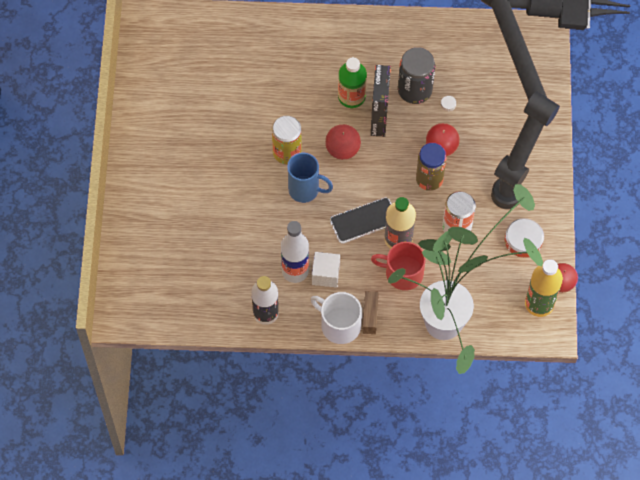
Is pixel (422, 371) less than 30 feet away from where the picture was taken?
=> yes
What distance separates the can seen at (286, 138) from the camera, in feet?
=> 13.7
From this vantage point, how far off is the box seen at (380, 100), in feet?
=> 13.7
Quick one: pixel (513, 228) or pixel (312, 357), which is farther out from the camera?
=> pixel (312, 357)
how far is it pixel (312, 357) to the block seen at (326, 269)
(Unit: feet)
=> 2.8
Camera-to-block seen at (326, 269) range, in feet?
=> 13.5
So how far away from us is the mug seen at (339, 317) in this picture, in feet?
=> 13.5
